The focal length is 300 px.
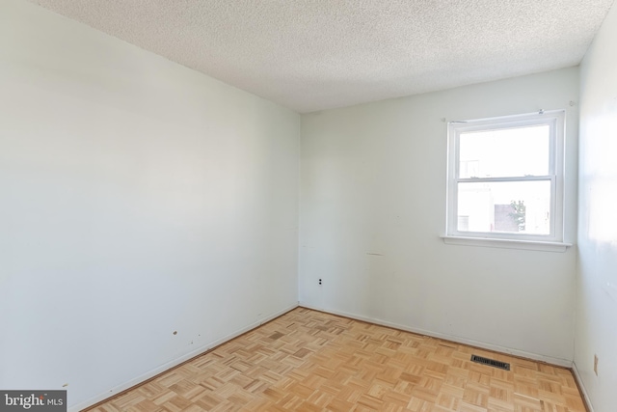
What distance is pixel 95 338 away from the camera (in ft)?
6.82

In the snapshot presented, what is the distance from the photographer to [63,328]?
1926 mm

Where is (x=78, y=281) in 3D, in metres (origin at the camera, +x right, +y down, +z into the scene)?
(-1.50, 0.49, 1.99)

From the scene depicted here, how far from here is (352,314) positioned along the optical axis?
3682 millimetres

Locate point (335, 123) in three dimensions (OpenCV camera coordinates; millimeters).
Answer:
(331, -1036, 3803)

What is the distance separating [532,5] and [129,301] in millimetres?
3268

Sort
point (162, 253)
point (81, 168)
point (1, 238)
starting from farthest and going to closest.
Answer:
point (162, 253) > point (81, 168) > point (1, 238)

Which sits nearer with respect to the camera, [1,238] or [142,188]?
[1,238]

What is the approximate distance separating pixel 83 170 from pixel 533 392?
139 inches

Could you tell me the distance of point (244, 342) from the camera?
120 inches

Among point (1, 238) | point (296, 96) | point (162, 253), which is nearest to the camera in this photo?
point (1, 238)

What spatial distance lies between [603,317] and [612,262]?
0.41 metres

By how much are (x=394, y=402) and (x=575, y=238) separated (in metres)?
1.99

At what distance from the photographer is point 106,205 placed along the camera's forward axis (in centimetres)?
213

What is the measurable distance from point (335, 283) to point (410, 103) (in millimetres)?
2261

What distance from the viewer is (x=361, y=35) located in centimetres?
211

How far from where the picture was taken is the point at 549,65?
2521 mm

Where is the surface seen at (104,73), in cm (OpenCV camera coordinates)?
(-142, -92, 212)

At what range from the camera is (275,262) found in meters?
3.70

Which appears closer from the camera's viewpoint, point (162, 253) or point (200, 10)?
point (200, 10)

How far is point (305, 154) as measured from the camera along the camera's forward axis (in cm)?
405

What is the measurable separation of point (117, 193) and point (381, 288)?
2755 millimetres
